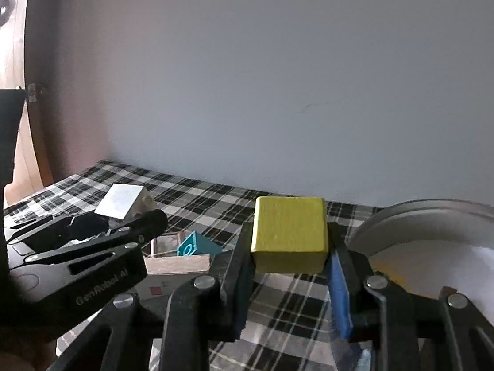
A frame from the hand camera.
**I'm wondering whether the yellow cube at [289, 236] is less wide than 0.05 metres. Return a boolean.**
true

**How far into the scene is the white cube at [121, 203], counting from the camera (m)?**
Maybe 0.167 metres.

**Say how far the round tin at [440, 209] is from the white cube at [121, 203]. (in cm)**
About 31.7 centimetres.

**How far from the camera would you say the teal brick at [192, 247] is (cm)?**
25.1 centimetres or so.

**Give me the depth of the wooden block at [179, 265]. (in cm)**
21.9 centimetres or so.

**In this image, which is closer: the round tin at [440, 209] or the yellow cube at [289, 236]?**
The closer one is the yellow cube.

